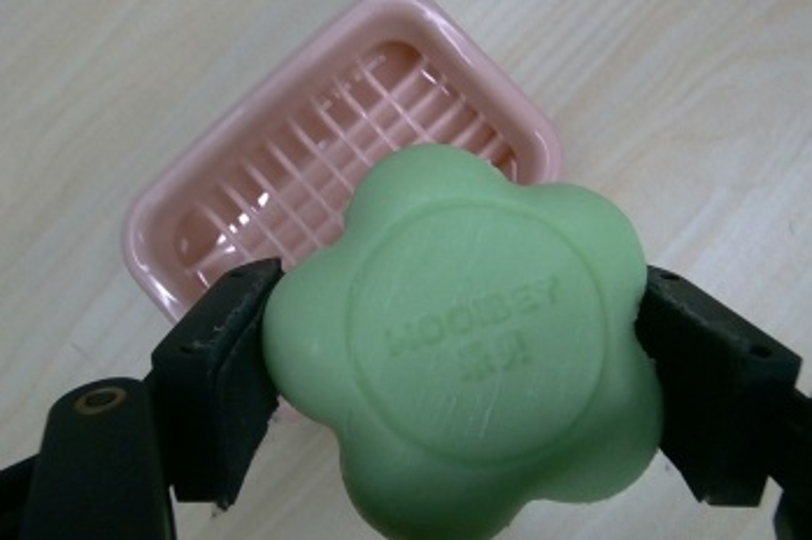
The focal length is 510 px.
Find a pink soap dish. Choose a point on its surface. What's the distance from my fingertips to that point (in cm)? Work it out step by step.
Where the fingertips would meet: pixel (448, 289), depth ≈ 11.2 cm
Pink soap dish: pixel (389, 84), depth ≈ 17.6 cm
Forward = object depth - fingertip depth = 17.6 - 11.2 = 6.4 cm
Right of the fingertips ≈ -1.4 cm
Down from the fingertips ≈ -6.8 cm
Distance = sqrt(forward^2 + right^2 + down^2) = sqrt(6.4^2 + (-1.4)^2 + (-6.8)^2) = 9.4 cm
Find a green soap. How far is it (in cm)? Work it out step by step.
Position in the image: (452, 345)
Edges: (269, 362), (632, 321)
Size in pixels = sqrt((632 - 269)^2 + (362 - 321)^2) = 365 px
Real size ≈ 5.6 cm
Distance = focal length * real size / size in pixels = 510 * 5.6 / 365 = 7.8 cm
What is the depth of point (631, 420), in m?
0.075
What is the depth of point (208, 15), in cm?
18.7
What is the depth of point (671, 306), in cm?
7.7
